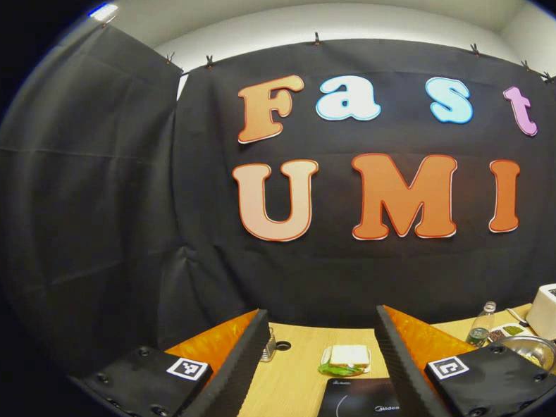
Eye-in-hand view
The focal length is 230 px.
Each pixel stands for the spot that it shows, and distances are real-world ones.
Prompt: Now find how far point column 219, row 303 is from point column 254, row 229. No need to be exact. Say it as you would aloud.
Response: Thirty-nine centimetres.

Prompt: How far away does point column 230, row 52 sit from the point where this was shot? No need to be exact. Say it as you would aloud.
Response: Eighty-eight centimetres.

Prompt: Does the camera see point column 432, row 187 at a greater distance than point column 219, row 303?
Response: No.

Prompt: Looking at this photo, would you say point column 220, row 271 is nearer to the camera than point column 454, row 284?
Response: No.

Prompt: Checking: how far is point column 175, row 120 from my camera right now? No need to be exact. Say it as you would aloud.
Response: Eighty-four centimetres.

